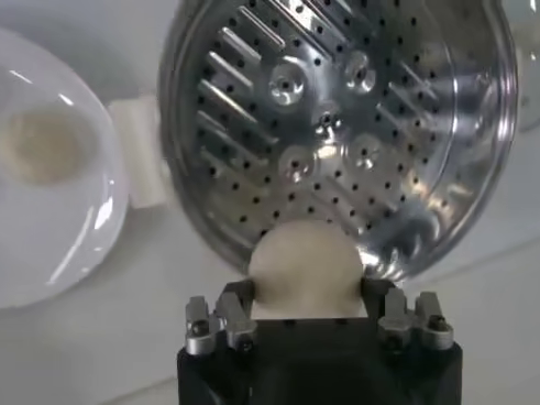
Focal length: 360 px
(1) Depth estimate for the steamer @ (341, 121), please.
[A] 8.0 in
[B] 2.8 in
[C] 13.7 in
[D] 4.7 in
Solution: C
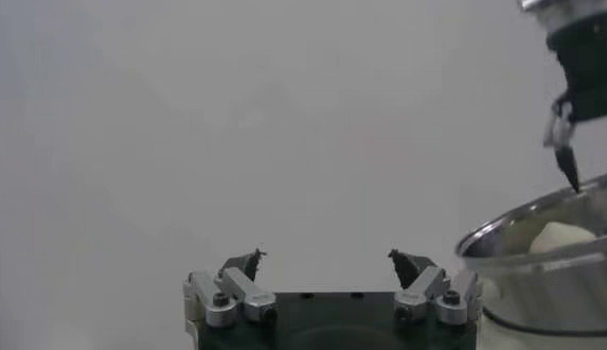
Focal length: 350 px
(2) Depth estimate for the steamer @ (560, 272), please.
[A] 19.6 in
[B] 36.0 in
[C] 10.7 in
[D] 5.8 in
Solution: C
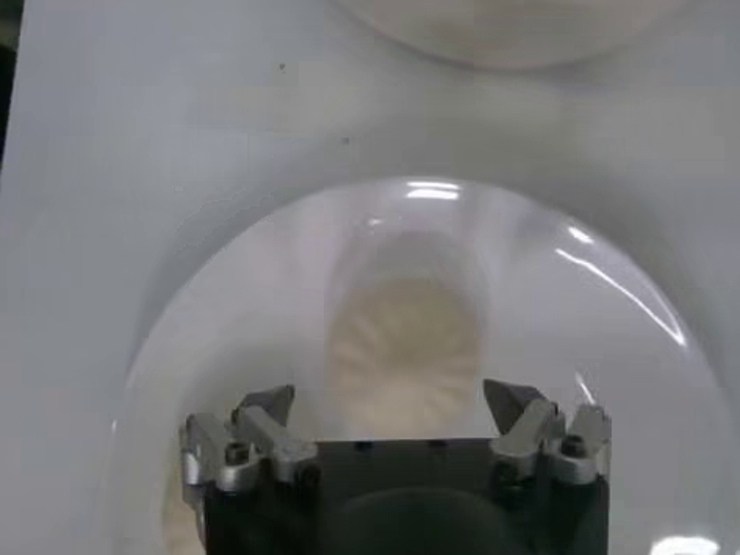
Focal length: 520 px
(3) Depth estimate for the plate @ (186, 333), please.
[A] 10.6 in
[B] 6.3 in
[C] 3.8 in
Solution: A
